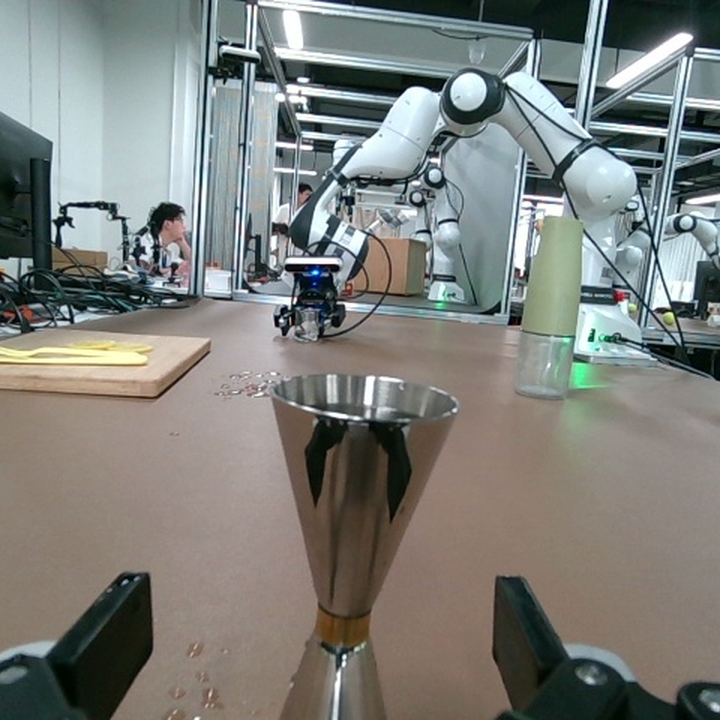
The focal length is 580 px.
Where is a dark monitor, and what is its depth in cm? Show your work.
Position in the image: (8, 158)
Edge pixels: (8, 117), (8, 257)
Apparent span = 257 − 117 = 140 px
Physical span ≈ 30.6 cm
Depth = focal length × physical span / apparent span = 580 × 30.6 / 140 = 126.8 cm
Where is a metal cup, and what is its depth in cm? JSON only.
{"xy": [362, 438], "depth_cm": 12.4}
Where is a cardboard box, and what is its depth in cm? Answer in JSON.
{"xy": [408, 254], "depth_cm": 340.7}
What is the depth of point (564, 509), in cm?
38.7
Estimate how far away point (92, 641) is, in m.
0.117
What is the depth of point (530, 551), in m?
0.323
